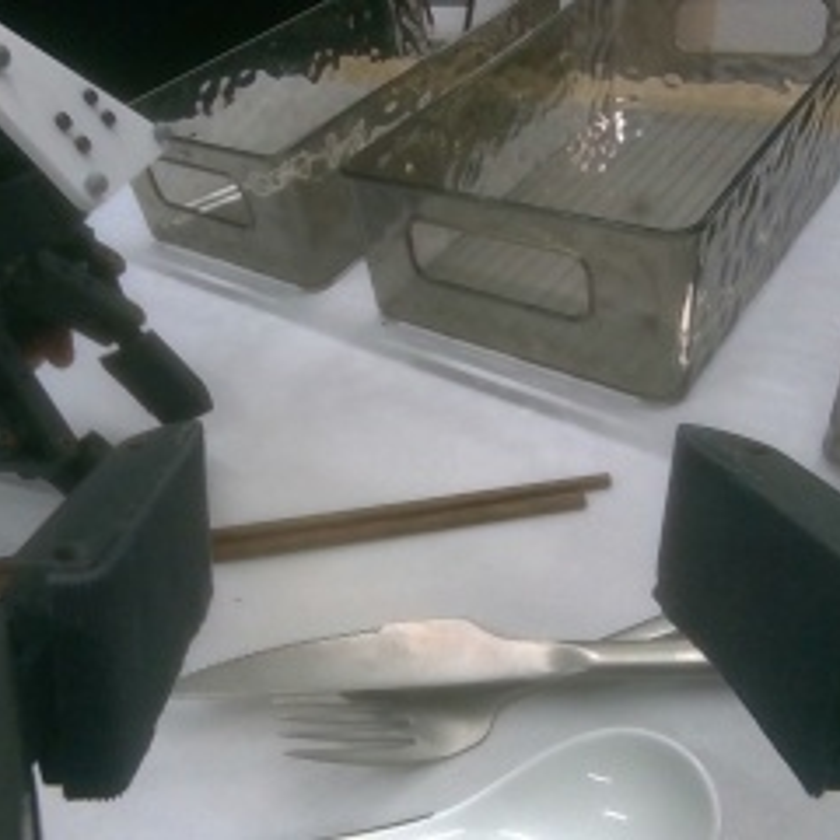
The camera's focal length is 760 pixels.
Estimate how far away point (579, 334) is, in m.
0.291
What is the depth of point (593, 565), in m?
0.247
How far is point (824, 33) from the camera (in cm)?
40.1
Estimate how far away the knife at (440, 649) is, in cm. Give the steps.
Real span ≈ 1.9 cm
Edge pixels: (440, 620), (442, 686)
Apparent span = sqrt((442 - 440)^2 + (686 - 620)^2) = 66 px
Depth = focal length * real span / apparent span = 760 * 1.9 / 66 = 21.9 cm
